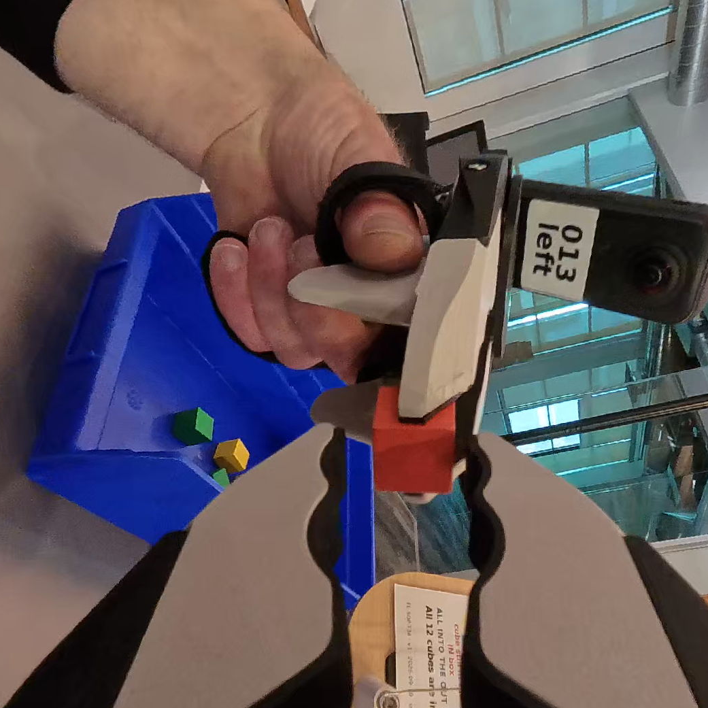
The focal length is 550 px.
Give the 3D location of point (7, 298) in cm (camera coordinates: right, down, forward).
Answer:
(-18.9, -2.3, 33.8)

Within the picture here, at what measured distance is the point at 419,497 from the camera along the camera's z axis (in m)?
0.147

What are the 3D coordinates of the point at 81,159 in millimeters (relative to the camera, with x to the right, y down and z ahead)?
(-185, -124, 441)

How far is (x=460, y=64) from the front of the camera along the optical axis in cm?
515.7

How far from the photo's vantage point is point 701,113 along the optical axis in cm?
441.5

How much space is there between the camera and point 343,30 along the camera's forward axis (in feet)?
16.101

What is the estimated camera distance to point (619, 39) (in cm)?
485.8

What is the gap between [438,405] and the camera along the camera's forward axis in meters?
0.131

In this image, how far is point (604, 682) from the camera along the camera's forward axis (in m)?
0.059

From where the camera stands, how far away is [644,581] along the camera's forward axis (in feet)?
0.246

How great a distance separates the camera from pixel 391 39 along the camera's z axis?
501.0 cm
